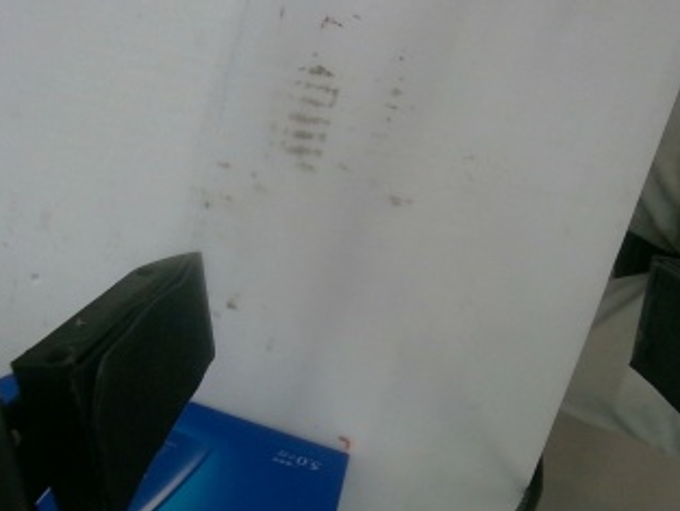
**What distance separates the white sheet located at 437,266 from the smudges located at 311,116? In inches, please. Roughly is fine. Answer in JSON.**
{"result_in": 5}

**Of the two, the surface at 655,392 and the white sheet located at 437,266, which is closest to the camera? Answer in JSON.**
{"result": "white sheet located at 437,266"}

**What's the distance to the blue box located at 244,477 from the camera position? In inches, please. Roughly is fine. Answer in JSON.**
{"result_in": 12}

